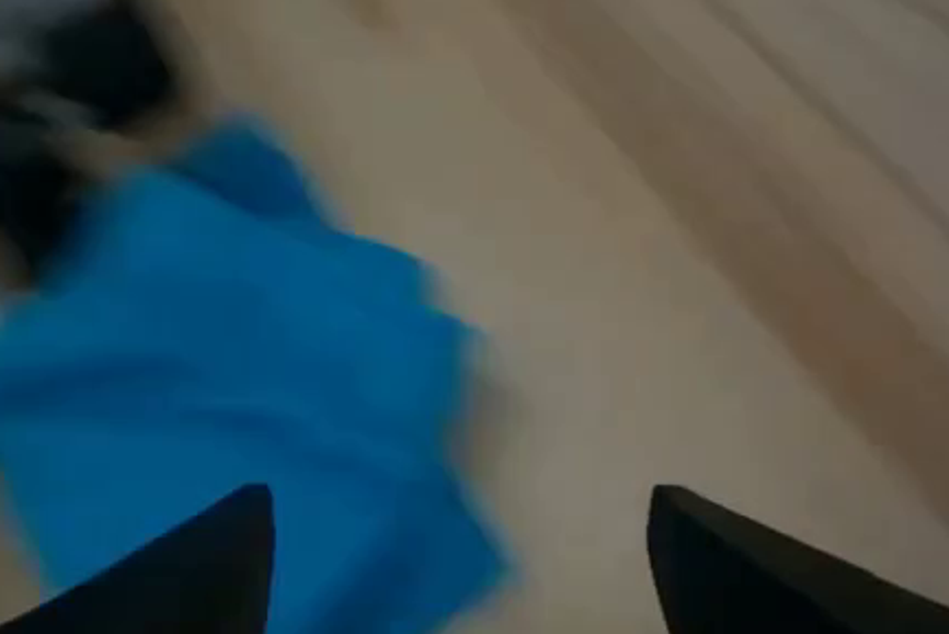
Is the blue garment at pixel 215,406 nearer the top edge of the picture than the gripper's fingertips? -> Yes.
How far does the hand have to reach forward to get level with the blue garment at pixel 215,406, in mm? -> 98 mm.
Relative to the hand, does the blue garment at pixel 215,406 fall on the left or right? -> Left.
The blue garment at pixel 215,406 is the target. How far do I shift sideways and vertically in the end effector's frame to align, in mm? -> 63 mm to the left / 23 mm down.
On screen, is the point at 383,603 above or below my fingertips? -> Below.
